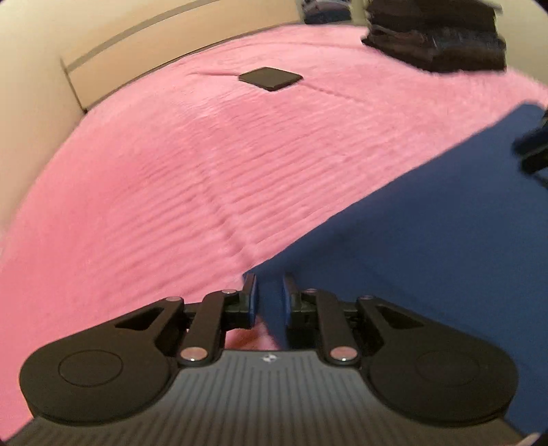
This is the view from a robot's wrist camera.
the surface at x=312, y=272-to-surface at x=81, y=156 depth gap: 0.301m
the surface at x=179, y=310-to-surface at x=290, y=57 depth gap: 0.450m
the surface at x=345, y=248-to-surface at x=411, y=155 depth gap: 0.050m
